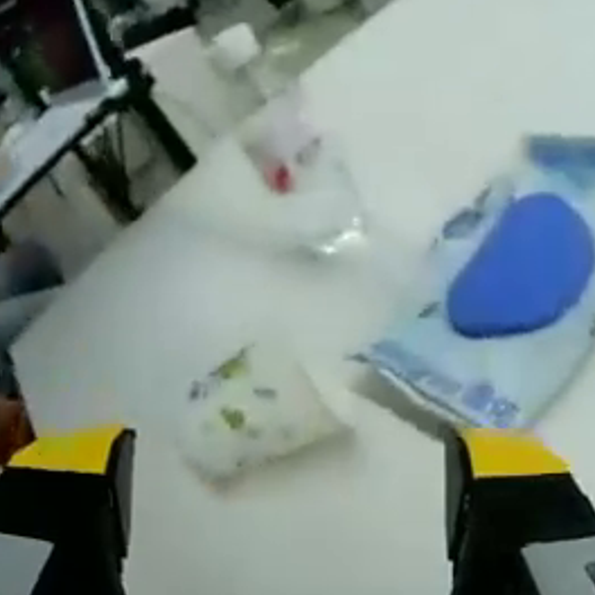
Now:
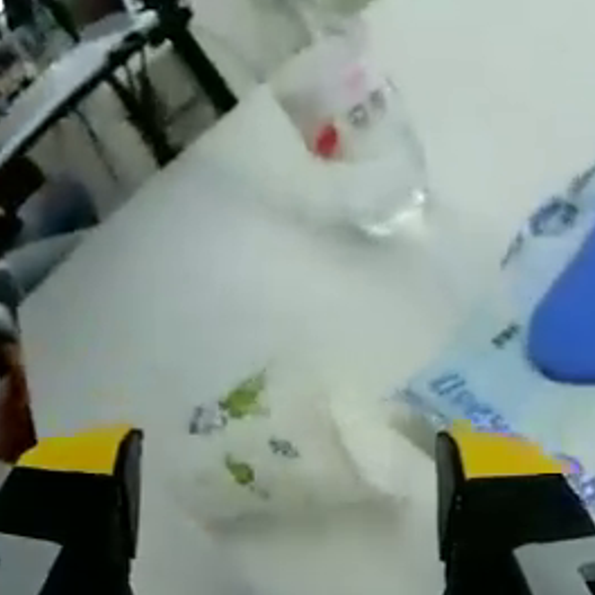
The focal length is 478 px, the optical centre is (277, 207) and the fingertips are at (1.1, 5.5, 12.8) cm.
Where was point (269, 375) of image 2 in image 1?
[251, 344]
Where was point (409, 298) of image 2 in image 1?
[353, 296]
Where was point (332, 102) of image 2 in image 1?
[284, 147]
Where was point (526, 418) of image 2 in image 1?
[449, 365]
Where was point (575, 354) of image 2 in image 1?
[484, 317]
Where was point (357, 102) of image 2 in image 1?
[302, 146]
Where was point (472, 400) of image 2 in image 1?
[405, 355]
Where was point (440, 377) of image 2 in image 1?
[380, 342]
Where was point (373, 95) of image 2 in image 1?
[315, 140]
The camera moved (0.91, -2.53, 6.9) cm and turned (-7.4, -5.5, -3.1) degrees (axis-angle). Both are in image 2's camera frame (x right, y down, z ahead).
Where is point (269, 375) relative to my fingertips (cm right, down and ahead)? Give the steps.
Match in image 1: (251, 344)
Lens distortion: small
Corrected for the turn = (251, 344) rotated by (7.4, 5.5, 3.1) degrees = (292, 279)
Shift in y = 279 - 375 = -96 px
Pixels from centre = 279 - 207 = 72 px
Depth = (focal length × move down - pixels from centre × move ahead) / shift = (478 × (-2.53) - 72 × 6.9) / (-96) = (-1209.34 - 496.8) / (-96) = -1706.14 / (-96) = 17.8 cm
Right of the camera ≈ -0.3 cm
Down from the camera ≈ 6.5 cm
Offset = (right, down, depth) - fingertips = (-0.3, 6.5, 17.8) - (1.1, 5.5, 12.8) = (-1.4, 1.0, 5.0) cm
Between the fingers? no
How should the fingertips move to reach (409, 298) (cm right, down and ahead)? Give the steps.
Match in image 1: (353, 296)
Lens distortion: small
Corrected for the turn = (353, 296) rotated by (7.4, 5.5, 3.1) degrees = (396, 240)
Shift in y = 240 - 298 = -58 px
Pixels from centre = 240 - 207 = 33 px
Depth = (focal length × move down - pixels from centre × move ahead) / shift = (478 × (-2.53) - 33 × 6.9) / (-58) = (-1209.34 - 227.7) / (-58) = -1437.04 / (-58) = 24.8 cm
Right of the camera ≈ 7.1 cm
Down from the camera ≈ 4.9 cm
Offset = (right, down, depth) - fingertips = (7.1, 4.9, 24.8) - (1.1, 5.5, 12.8) = (6.0, -0.6, 12.0) cm
Between the fingers? no
